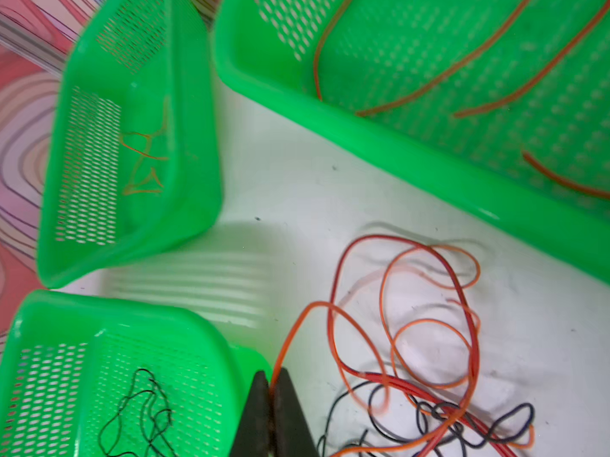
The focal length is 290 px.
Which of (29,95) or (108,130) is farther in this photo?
(29,95)

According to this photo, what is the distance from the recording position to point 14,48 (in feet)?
1.513

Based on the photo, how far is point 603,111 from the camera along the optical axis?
0.183 m

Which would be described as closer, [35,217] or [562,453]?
[562,453]

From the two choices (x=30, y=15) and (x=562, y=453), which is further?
(x=30, y=15)

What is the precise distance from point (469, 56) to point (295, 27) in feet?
0.482

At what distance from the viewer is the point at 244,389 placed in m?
0.156

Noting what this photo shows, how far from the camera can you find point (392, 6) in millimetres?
257

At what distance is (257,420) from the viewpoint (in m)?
0.071

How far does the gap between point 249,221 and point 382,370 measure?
0.169 m

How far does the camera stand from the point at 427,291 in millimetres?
208

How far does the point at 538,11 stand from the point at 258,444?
0.278 metres

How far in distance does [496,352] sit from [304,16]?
288mm

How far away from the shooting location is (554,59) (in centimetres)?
19.4

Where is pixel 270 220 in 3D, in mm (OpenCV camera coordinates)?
(-35, -7, 279)

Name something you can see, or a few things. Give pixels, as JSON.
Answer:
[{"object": "single orange cable", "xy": [312, 306]}]

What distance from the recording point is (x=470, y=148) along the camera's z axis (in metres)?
0.208

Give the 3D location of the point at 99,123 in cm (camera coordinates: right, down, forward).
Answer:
(-33.0, -15.9, 41.7)
